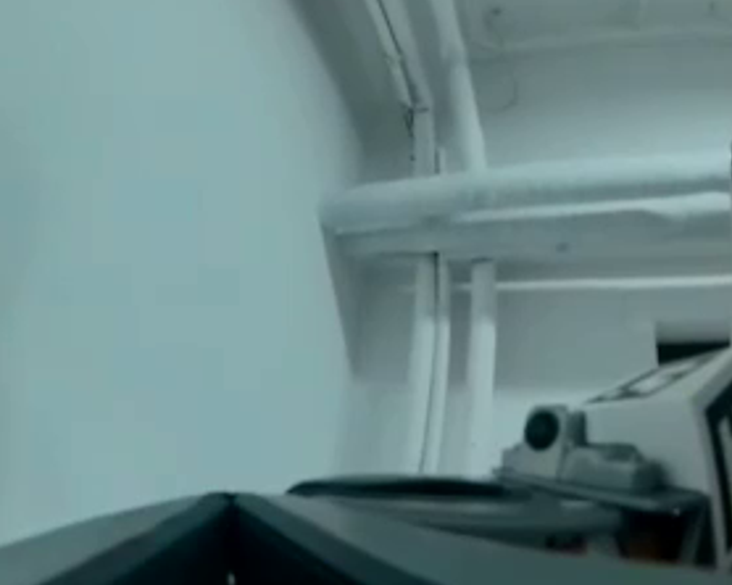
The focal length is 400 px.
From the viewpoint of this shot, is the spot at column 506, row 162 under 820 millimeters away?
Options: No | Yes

No

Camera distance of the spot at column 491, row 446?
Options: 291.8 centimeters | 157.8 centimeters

157.8 centimeters

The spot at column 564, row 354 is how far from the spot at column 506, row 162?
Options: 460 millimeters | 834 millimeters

834 millimeters

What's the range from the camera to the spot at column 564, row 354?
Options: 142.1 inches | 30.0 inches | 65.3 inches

65.3 inches

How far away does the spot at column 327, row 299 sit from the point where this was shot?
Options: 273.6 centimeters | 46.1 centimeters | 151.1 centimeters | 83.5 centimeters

151.1 centimeters

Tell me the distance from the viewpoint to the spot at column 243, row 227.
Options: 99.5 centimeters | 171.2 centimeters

99.5 centimeters

